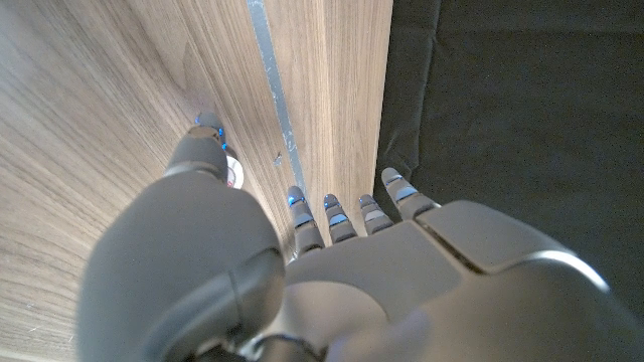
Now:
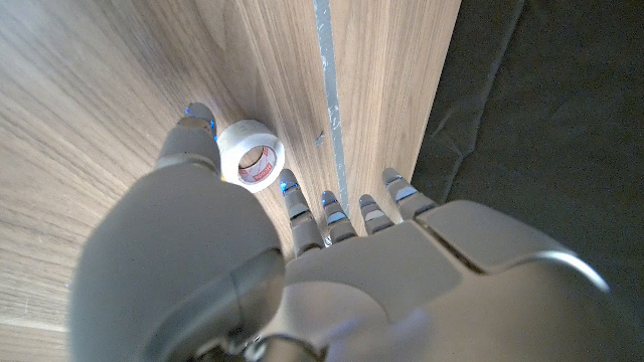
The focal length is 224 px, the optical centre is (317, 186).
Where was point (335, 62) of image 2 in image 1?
[284, 96]
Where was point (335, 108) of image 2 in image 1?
[289, 133]
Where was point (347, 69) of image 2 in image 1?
[296, 101]
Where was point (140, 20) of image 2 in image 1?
[113, 70]
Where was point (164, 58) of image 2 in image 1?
[133, 98]
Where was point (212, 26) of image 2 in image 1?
[174, 72]
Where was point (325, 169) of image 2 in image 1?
[286, 186]
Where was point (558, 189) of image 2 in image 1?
[485, 192]
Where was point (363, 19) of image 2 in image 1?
[305, 63]
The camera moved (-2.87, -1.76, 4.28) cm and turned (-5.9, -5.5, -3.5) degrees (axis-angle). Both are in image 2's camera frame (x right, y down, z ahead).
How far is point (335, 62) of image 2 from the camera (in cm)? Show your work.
Same point in image 1: (284, 96)
Lens distortion: small, but non-square pixels can throw off triangulation
Depth ≈ 25.8 cm
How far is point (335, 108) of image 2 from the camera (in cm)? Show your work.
Same point in image 1: (289, 133)
Lens distortion: small
With the camera's turn undone = (289, 133) rotated by (5.9, 5.5, 3.5) degrees = (314, 107)
Parallax in x = 314 - 335 = -21 px
Pixels from centre = 314 - 317 = -3 px
Depth = (focal length · move right - pixels from centre · move ahead) / parallax = (224 · (-2.87) - (-3) · 4.28) / (-21) = (-642.88 - (-12.84)) / (-21) = -630.04 / (-21) = 30.0 cm
